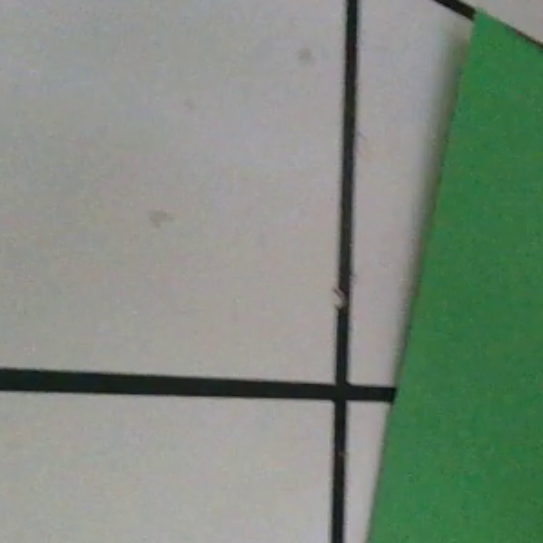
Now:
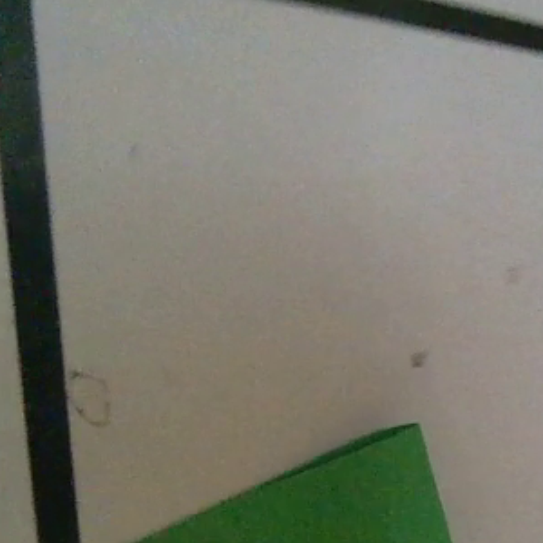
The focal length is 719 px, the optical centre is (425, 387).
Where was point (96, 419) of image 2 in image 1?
[365, 157]
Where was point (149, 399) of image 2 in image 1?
[384, 156]
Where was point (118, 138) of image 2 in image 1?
[383, 43]
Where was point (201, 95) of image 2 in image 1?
[412, 34]
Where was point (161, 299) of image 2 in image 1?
[392, 114]
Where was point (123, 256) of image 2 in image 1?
[380, 91]
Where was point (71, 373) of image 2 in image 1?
[358, 133]
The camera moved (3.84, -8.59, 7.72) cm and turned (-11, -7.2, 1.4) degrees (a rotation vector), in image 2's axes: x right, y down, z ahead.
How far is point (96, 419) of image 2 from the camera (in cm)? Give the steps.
Match in image 1: (365, 157)
Lens distortion: small
Corrected for the turn = (365, 157) rotated by (11, 7.2, -1.4) degrees = (447, -6)
Parallax in y = -6 − 419 = -425 px
Pixels from centre = -6 − 387 = -393 px
Depth = (focal length × move down − pixels from centre × move ahead) / parallax = (719 × (-8.59) − (-393) × 7.72) / (-425) = (-6176.21 − (-3033.96)) / (-425) = -3142.25 / (-425) = 7.4 cm
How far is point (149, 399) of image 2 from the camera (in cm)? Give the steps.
Match in image 1: (384, 156)
Lens distortion: small
Corrected for the turn = (384, 156) rotated by (11, 7.2, -1.4) degrees = (467, -9)
Parallax in y = -9 − 399 = -408 px
Pixels from centre = -9 − 387 = -396 px
Depth = (focal length × move down − pixels from centre × move ahead) / parallax = (719 × (-8.59) − (-396) × 7.72) / (-408) = (-6176.21 − (-3057.12)) / (-408) = -3119.09 / (-408) = 7.6 cm
